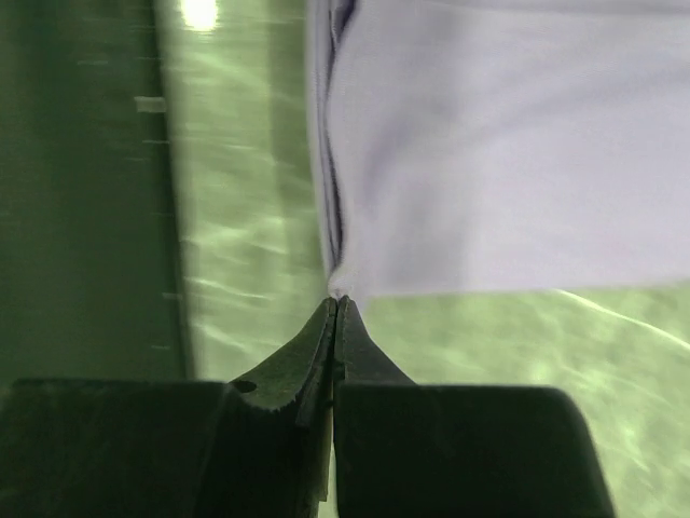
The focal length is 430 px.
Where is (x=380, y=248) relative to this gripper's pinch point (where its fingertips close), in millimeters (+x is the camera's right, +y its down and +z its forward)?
(17, -22, 40)

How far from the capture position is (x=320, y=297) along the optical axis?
0.635ft

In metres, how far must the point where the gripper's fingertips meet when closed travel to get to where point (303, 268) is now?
0.044

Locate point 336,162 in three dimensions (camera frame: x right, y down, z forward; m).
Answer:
(-0.007, -0.038, 0.172)

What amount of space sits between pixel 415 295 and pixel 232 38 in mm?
130

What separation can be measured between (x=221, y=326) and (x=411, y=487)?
0.176 m

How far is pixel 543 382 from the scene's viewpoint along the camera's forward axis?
0.752ft

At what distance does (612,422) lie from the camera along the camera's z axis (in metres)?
0.247

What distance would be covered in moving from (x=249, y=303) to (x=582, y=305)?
16.5 centimetres

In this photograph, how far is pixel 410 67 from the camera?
0.163m

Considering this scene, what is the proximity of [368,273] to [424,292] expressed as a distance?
0.029 m

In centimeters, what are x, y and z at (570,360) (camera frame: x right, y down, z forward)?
(11.7, 5.6, 22.6)

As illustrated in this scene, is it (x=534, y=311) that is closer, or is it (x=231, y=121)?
(x=231, y=121)

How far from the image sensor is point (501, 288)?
0.204 meters

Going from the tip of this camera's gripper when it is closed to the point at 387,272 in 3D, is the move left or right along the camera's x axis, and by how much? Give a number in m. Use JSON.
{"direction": "right", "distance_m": 0.021}

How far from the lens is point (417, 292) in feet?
0.654

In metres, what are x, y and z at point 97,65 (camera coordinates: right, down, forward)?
(-0.090, -0.067, 0.148)

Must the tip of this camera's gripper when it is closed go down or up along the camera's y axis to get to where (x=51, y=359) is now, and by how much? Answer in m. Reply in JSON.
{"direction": "down", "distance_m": 0.027}

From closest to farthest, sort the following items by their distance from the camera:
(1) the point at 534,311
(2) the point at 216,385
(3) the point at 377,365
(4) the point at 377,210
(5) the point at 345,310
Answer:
(2) the point at 216,385
(3) the point at 377,365
(5) the point at 345,310
(4) the point at 377,210
(1) the point at 534,311

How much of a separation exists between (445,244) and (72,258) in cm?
15.7

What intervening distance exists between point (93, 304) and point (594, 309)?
0.237m

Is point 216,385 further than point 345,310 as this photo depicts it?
No

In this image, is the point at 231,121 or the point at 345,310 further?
the point at 231,121

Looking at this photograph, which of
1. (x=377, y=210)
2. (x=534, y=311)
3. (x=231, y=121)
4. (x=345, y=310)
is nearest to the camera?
(x=345, y=310)

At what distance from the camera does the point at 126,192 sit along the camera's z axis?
0.165 meters

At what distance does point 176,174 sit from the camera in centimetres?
16.7

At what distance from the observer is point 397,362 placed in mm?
212
